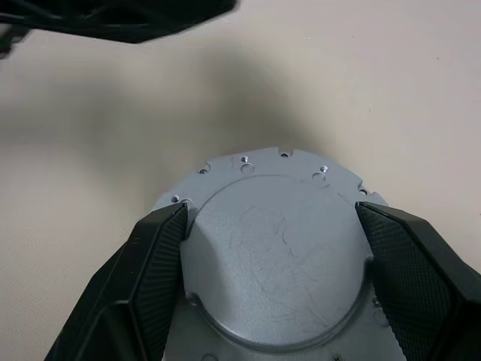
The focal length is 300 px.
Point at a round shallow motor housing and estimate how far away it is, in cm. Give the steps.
Pixel: (276, 251)
Edges: (191, 225), (363, 274)
Size in the image = sqrt((363 - 191)^2 + (274 - 225)^2) = 179 px
True size: about 5.2 cm
Distance = focal length * true size / size in the image = 300 * 5.2 / 179 = 8.7 cm
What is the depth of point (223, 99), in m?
0.17
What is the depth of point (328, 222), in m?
0.09
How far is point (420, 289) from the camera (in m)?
0.06
